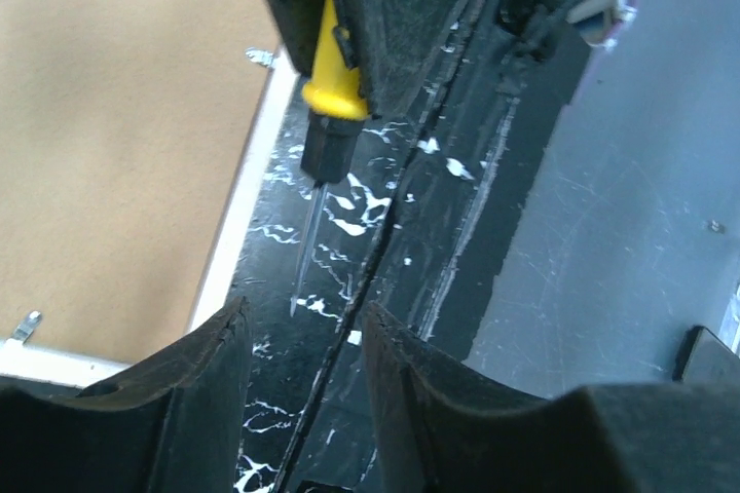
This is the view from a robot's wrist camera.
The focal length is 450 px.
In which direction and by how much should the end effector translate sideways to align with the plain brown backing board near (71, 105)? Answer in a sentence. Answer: Laterally, the plain brown backing board near (71, 105) lies away from the gripper tips by 5.3 in to the left.
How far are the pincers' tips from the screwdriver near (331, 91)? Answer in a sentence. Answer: The screwdriver near (331, 91) lies roughly 2.9 in from the fingertips.
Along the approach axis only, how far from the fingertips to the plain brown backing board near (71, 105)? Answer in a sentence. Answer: The along-axis distance from the fingertips to the plain brown backing board near (71, 105) works out to 5.5 in.
